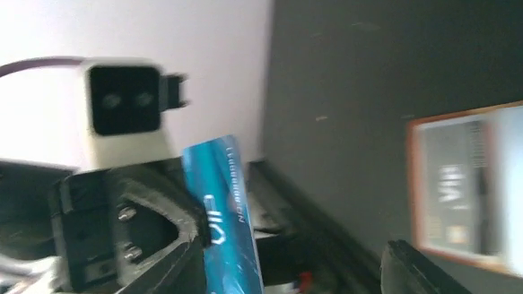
**Question:** Which way should the gripper move sideways to get away from the blue card @ (229, 235), left or right?
**Answer:** Right

**Question:** Suppose the blue card @ (229, 235) doesn't move. Would the card holder @ (502, 181) have to travel farther from the camera or closer to the camera to reach it?
**Answer:** Closer

**Question:** To reach the card holder @ (502, 181), does the blue card @ (229, 235) need to go left or right, judging by the image?
**Answer:** Right

**Question:** The direction from the blue card @ (229, 235) to the card holder @ (502, 181) in the image: down or up?
**Answer:** Up

